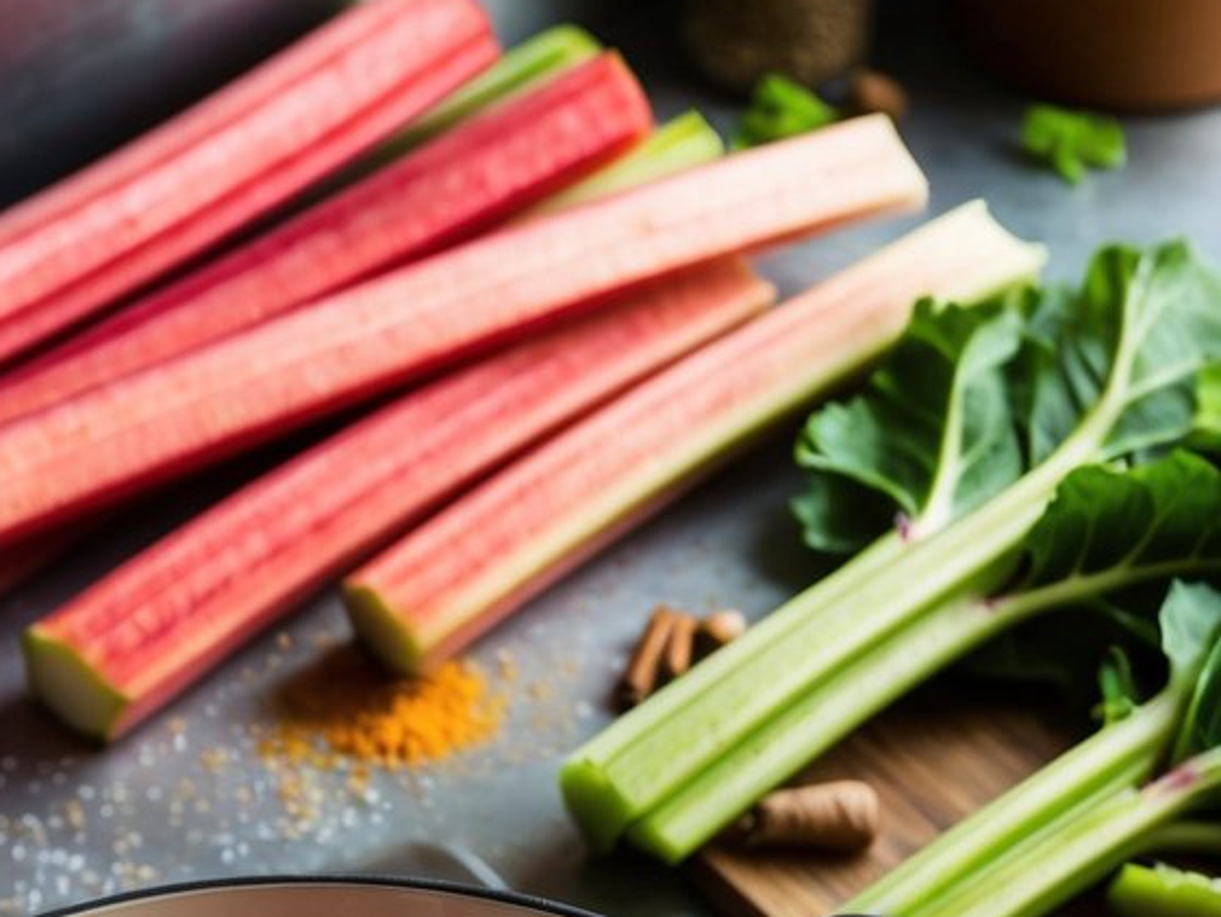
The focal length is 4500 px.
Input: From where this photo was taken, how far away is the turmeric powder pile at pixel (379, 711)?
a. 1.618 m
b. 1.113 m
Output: b
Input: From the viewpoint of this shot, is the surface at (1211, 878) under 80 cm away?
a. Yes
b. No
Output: b
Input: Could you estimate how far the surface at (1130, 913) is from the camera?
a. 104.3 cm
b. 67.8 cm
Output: a
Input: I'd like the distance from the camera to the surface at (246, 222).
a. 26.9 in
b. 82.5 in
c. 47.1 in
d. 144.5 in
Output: c
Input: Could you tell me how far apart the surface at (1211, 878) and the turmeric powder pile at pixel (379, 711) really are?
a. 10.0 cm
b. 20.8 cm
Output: b
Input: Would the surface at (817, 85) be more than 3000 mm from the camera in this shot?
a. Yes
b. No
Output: b
